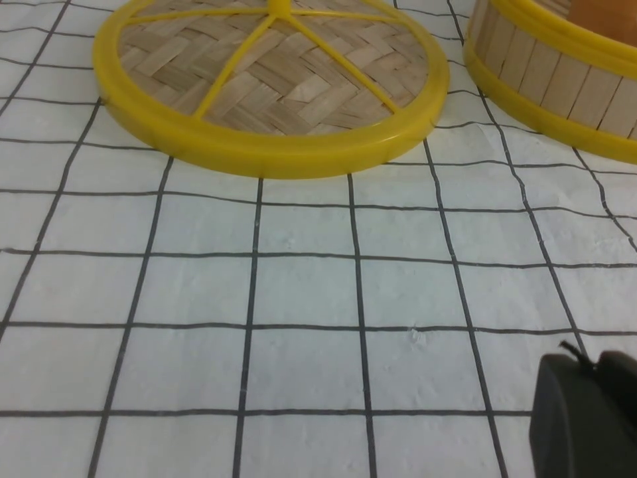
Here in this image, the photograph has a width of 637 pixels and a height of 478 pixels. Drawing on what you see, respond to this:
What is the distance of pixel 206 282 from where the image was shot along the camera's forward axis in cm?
26.1

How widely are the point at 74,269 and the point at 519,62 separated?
0.274 metres

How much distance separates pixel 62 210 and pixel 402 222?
16.1 centimetres

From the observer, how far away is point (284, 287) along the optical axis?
0.262 m

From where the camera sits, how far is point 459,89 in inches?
15.43

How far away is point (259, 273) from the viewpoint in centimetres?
26.6

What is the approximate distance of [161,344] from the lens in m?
0.237

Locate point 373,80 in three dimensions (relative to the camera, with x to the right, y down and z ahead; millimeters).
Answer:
(32, -91, 346)

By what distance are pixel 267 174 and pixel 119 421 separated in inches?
5.70

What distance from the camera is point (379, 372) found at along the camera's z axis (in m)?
0.234

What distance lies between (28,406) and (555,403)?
18.5cm

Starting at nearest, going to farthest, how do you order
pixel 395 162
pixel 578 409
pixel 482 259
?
pixel 578 409 → pixel 482 259 → pixel 395 162

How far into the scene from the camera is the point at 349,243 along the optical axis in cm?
28.4

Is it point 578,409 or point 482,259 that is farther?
point 482,259

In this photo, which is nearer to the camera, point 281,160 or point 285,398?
point 285,398

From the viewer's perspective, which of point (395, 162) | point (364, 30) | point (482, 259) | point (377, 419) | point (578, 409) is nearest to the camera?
point (578, 409)

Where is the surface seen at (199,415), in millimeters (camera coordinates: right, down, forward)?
(-42, 63, 217)

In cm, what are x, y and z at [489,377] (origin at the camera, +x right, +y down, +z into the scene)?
(6.8, 5.5, 23.5)

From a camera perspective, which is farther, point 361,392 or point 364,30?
point 364,30

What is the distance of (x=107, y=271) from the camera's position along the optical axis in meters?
0.262

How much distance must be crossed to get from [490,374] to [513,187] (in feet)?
0.410

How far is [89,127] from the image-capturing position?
1.095 feet

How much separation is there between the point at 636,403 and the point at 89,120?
12.42 inches
